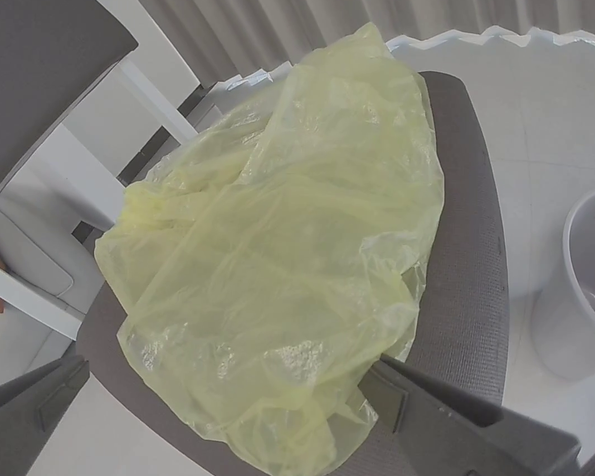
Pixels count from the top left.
Input: Find the real distance, not the image one, between the surface at (97,446) and the surface at (443,18). Roughly is fine. Don't use digits.
Output: Two thousand fourteen millimetres.
Input: What's the range from the camera to the surface at (445,69)? Roughly is fine. Don't use digits.
Output: Nine hundred ninety-two millimetres.
Input: Find the real distance, not the image one, between the surface at (24,54) and the surface at (54,91). Roughly is fine. Don't use digits.
Output: Sixty-two millimetres.
